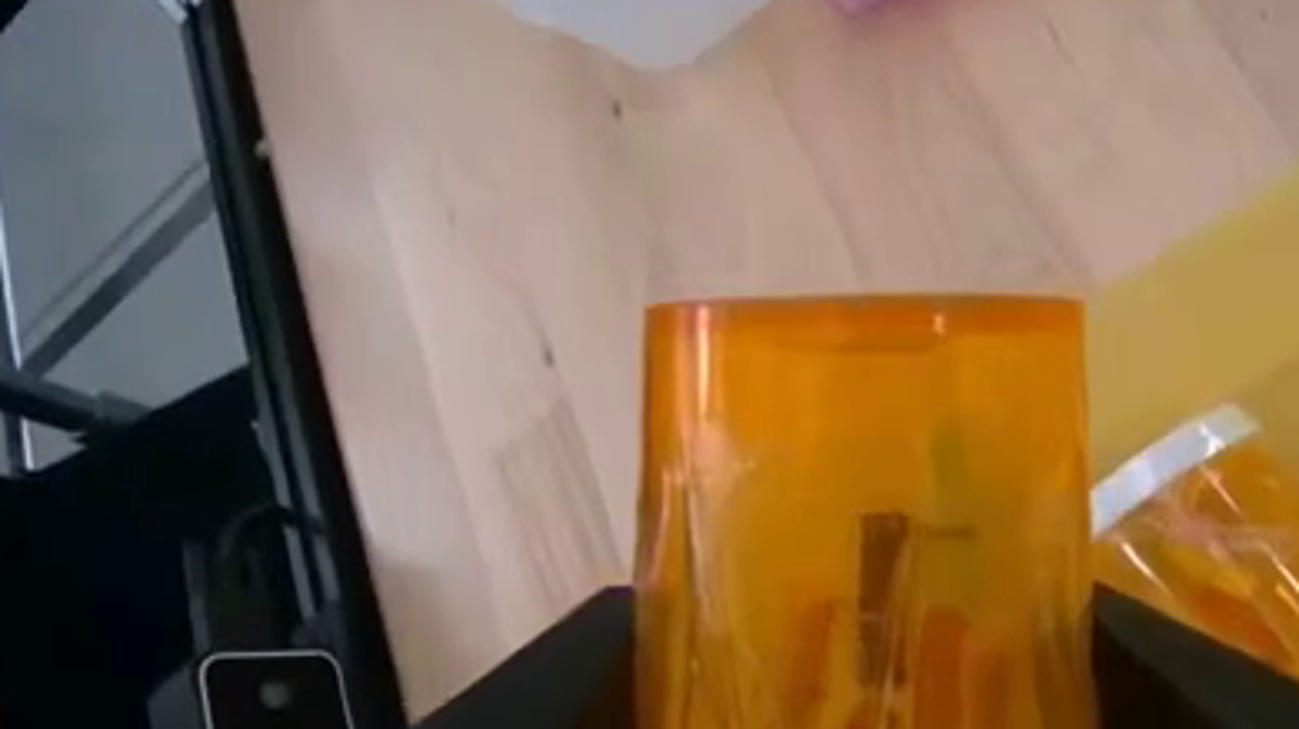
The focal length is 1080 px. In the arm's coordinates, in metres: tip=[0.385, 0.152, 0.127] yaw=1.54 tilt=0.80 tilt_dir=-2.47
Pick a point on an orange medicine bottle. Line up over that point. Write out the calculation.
Orange medicine bottle: pixel (861, 634)
Spot straight below the gripper: (875, 636)
Error right in the image ≈ 0.011 m
Error up in the image ≈ -0.001 m
Image right, in the arm's axes = (cos(yaw), sin(yaw)) = (cos(1.54), sin(1.54)) = (0.031, 1.000)
Image up, in the arm's axes = (-sin(yaw), cos(yaw)) = (-1.000, 0.031)
Move = error right · image right + error up · image up = 0.011 · (0.031, 1.000) + (-0.001) · (-1.000, 0.031) = (0.001, 0.011) m
Goal = tip + move = (0.385, 0.152) + (0.001, 0.011) = (0.386, 0.163) m
Length of the move = √(0.001² + 0.011²) = 0.011 m
Lined up before the move (within 0.02 m)? 0.011 < 0.02, so yes
